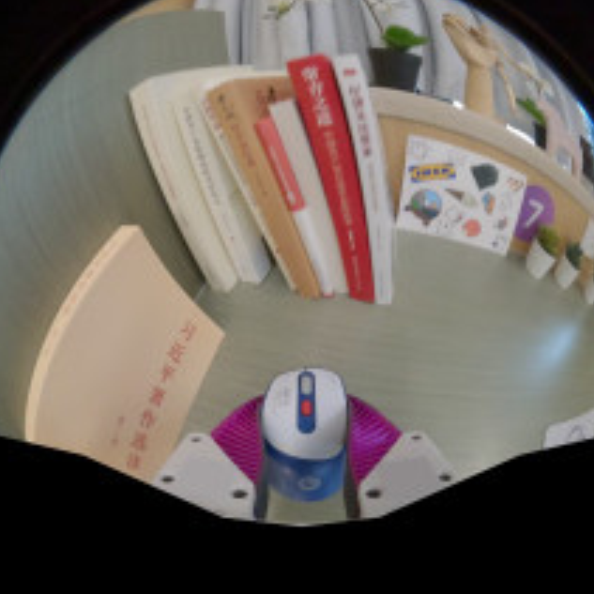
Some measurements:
[request] Guess how far point (125, 246) is from the lens.
[reply] I'd estimate 5.8 inches.
[request] Which of point (266, 249) and point (215, 361) is at the greater distance from the camera?
[reply] Point (266, 249) is more distant.
[request] Can you measure point (215, 361) to point (125, 246)?
[reply] roughly 5.8 inches
